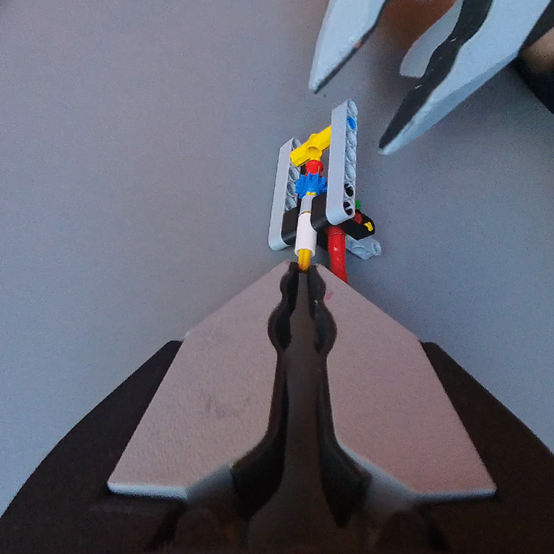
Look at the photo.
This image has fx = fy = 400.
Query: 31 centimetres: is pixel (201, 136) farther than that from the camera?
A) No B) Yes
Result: A
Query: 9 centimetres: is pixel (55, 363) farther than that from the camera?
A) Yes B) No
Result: A
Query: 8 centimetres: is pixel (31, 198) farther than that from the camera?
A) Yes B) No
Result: A
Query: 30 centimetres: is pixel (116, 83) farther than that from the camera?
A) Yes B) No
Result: B
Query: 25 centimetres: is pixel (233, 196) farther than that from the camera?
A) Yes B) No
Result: B
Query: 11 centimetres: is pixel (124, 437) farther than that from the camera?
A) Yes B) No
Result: B
